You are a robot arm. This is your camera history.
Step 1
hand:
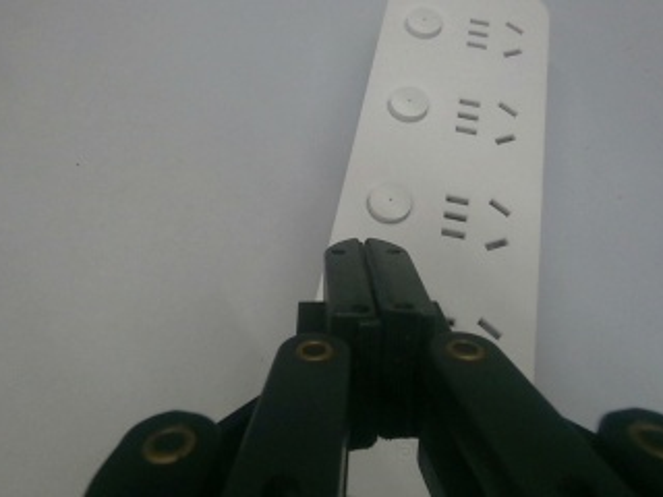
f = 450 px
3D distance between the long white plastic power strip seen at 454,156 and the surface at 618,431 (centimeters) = 11.5
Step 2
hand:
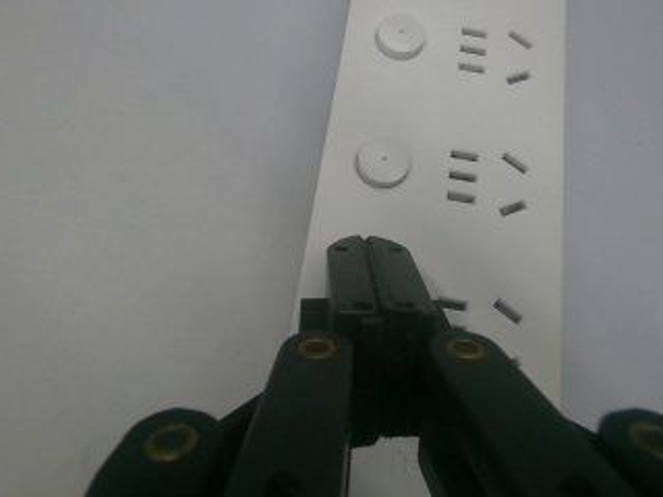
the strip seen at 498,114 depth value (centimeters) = 12.8
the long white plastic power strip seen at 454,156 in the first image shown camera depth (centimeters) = 15.7
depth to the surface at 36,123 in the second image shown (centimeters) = 15.0
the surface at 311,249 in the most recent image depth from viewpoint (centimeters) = 9.5
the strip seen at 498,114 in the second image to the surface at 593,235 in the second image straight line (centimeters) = 6.1
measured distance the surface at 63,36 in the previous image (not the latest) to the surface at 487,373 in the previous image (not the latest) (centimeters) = 24.4
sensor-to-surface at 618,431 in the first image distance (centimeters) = 5.7
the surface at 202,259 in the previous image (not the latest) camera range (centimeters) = 17.2
